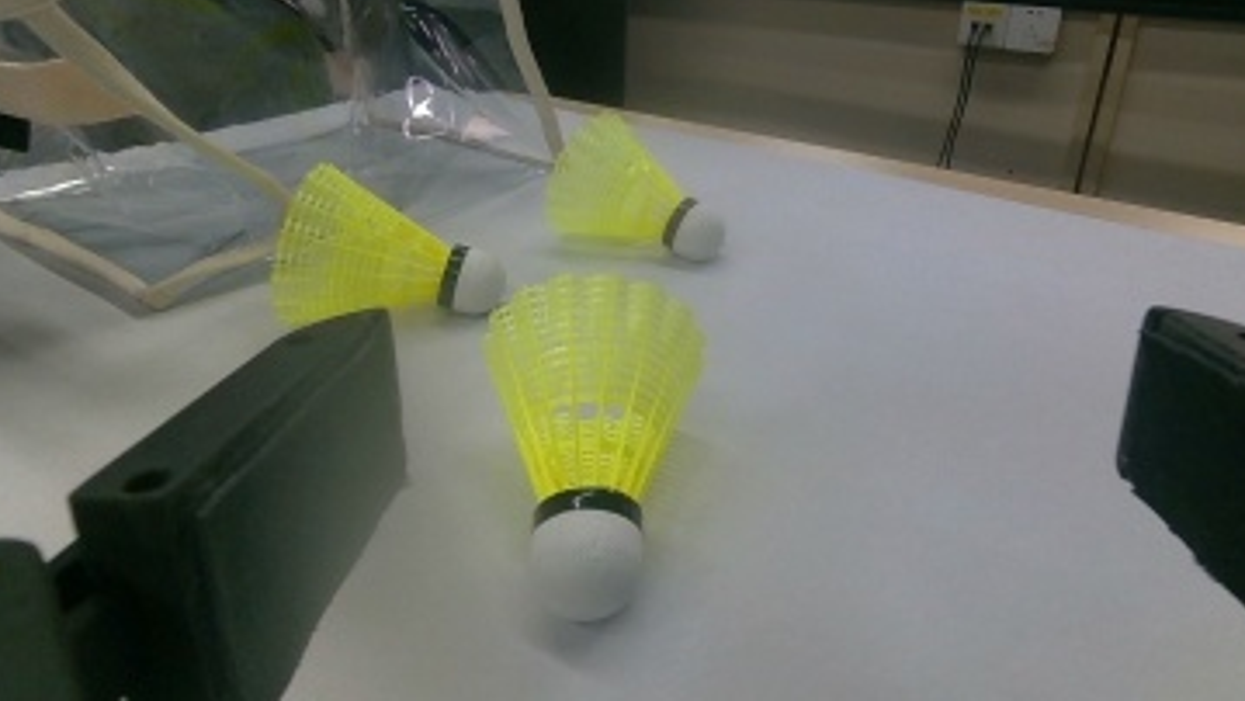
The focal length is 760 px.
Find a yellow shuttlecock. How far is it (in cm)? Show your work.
Position in the image: (594, 345)
Opposite edges: (594, 279), (594, 619)
Apparent size = 619 - 279 = 340 px
Actual size: about 8.6 cm
Distance = focal length * actual size / apparent size = 760 * 8.6 / 340 = 19.2 cm
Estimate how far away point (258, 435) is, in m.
0.062
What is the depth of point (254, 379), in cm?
7.0
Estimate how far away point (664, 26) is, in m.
1.950
